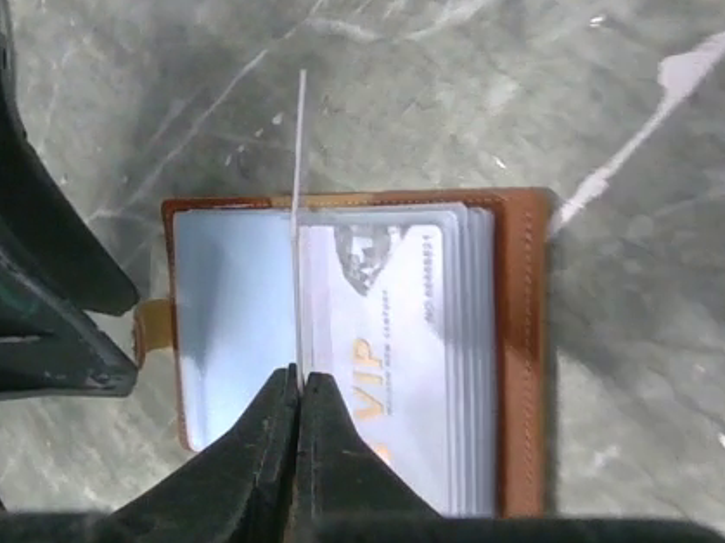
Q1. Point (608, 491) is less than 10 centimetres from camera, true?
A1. No

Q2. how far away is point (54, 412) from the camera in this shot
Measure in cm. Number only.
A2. 39.1

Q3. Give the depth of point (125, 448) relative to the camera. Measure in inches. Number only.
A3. 13.8

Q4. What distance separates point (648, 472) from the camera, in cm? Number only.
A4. 19.9

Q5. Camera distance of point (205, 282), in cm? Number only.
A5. 28.1

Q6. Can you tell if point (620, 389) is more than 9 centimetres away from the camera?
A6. Yes

